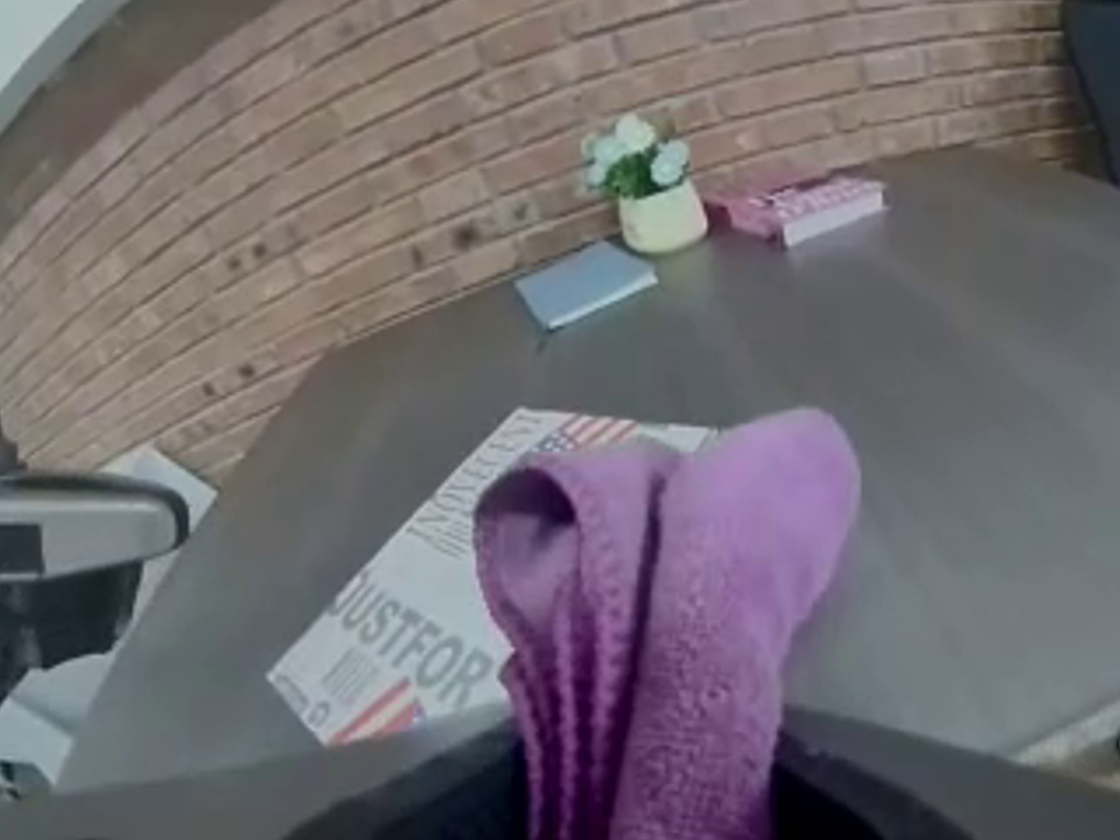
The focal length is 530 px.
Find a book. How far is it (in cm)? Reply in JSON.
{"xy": [603, 274], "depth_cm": 66.2}
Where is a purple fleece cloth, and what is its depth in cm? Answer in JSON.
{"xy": [649, 579], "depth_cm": 8.9}
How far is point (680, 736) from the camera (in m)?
0.071
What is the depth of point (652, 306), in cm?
56.8
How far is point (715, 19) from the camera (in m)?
0.640
